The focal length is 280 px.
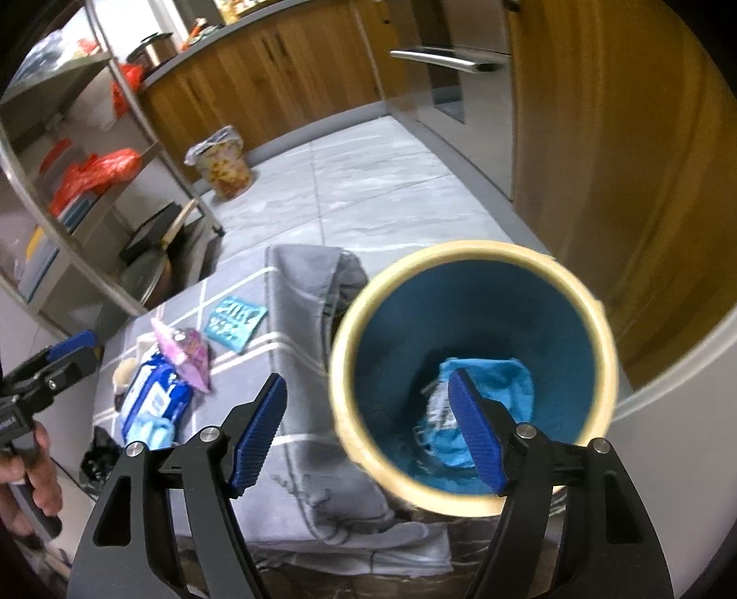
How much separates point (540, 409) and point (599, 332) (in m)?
0.16

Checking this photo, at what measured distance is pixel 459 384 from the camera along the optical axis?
10.8 cm

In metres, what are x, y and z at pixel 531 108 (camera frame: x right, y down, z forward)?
(0.250, -0.303, 0.307)

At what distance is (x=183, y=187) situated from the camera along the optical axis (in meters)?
0.77

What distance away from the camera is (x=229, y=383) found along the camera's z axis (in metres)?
0.31

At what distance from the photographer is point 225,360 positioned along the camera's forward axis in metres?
0.33

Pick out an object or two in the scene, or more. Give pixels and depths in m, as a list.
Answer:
- bin (453, 315): 0.347 m
- blue wrapper (502, 392): 0.356 m

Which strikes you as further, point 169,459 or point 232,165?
point 232,165

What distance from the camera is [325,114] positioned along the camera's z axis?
1190mm

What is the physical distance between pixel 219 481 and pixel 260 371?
0.863 ft

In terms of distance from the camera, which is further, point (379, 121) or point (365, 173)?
point (379, 121)

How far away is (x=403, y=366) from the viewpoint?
368 mm

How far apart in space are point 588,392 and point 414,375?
0.839ft

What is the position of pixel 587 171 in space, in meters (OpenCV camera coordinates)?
(0.289, -0.177, 0.262)

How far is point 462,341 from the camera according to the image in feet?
1.25

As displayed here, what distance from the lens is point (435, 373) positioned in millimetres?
448

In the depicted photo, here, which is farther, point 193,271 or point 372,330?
point 193,271

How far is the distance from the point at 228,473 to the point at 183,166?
5.538 ft
